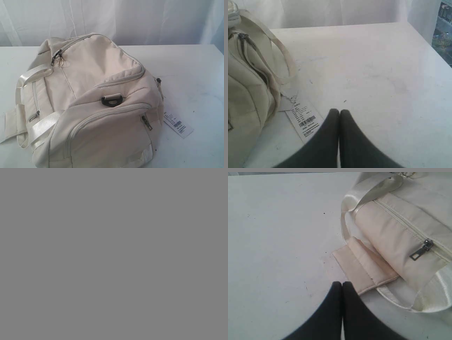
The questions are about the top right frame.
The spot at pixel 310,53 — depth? 530 millimetres
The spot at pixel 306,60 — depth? 496 millimetres
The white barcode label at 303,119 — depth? 311 millimetres
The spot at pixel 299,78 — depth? 422 millimetres
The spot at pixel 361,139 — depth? 81 millimetres
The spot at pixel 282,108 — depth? 333 millimetres
